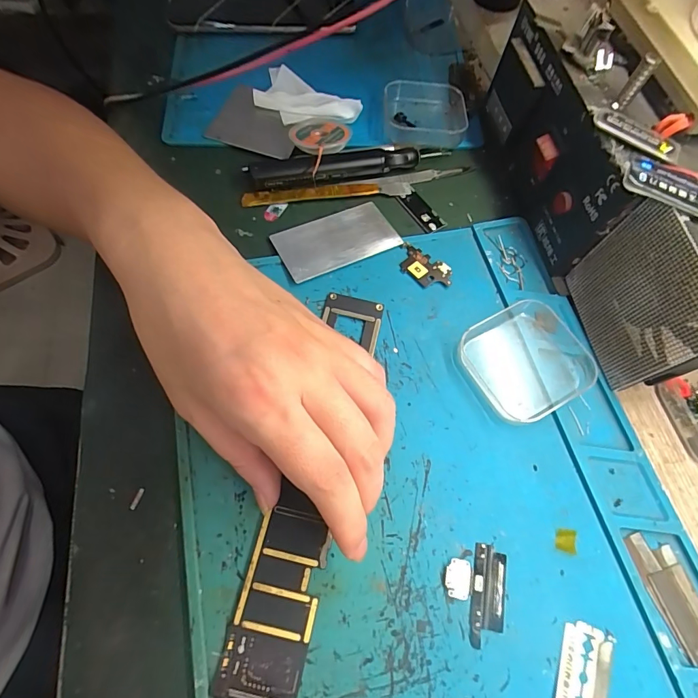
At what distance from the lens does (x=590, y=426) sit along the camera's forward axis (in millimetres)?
232

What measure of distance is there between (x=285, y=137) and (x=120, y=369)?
0.638ft

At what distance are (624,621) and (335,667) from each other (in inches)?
5.48

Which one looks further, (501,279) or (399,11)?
(399,11)

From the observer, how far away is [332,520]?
164mm

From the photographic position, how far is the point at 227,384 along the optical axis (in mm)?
157

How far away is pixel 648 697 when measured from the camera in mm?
184

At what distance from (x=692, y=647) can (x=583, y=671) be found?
5.4cm

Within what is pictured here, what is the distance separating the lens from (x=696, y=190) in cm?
18.7

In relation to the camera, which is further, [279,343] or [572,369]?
[572,369]

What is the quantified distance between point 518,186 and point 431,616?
0.864 feet

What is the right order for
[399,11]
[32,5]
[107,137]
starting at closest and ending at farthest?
[107,137]
[399,11]
[32,5]

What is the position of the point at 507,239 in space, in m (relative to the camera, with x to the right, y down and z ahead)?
(0.109, -0.076, 0.283)

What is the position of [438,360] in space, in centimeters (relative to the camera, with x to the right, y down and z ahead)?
(5.3, 0.7, 24.4)

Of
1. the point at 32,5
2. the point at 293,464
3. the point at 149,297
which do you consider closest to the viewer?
the point at 293,464

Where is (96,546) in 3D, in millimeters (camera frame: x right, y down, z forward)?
(-121, 95, 196)

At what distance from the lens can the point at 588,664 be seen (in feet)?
0.614

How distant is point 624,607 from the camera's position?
0.198 meters

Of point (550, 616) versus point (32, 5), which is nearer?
point (550, 616)

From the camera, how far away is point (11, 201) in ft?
0.826

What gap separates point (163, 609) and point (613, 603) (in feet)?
0.701

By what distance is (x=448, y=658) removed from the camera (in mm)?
185

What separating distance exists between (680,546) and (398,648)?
153mm
